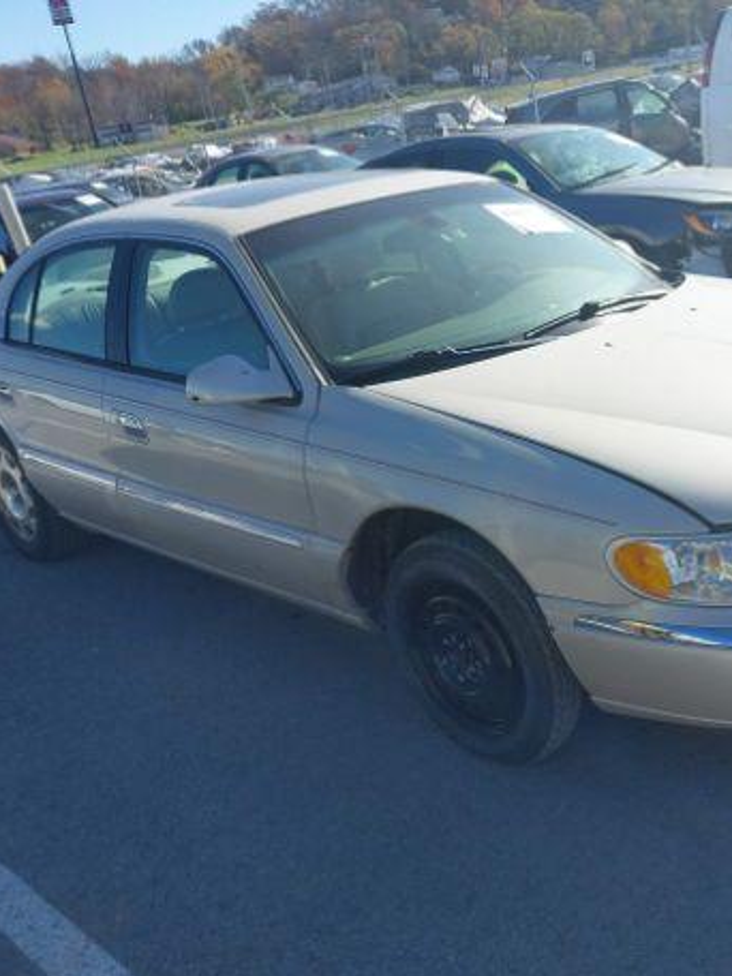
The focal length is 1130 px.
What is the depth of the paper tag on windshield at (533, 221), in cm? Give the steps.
Endpoints: (492, 215), (570, 226)
Real size ≈ 31.1 cm
Size in pixels = √((570 − 492)² + (226 − 215)²) = 79 px
Distance from the camera = focal length × real size / size in pixels = 1130 × 31.1 / 79 = 444.8 cm
